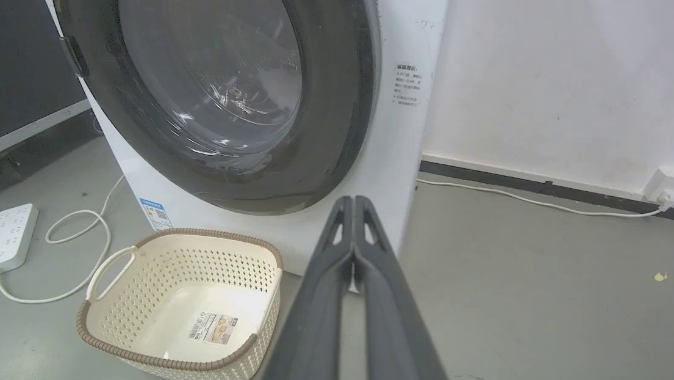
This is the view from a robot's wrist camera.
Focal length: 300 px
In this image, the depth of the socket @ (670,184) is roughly 743 mm.
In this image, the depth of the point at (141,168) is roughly 619 mm.
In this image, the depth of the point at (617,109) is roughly 711 mm.
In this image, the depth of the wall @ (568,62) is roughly 690 mm.
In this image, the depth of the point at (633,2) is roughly 584 mm.
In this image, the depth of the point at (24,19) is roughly 856 mm.
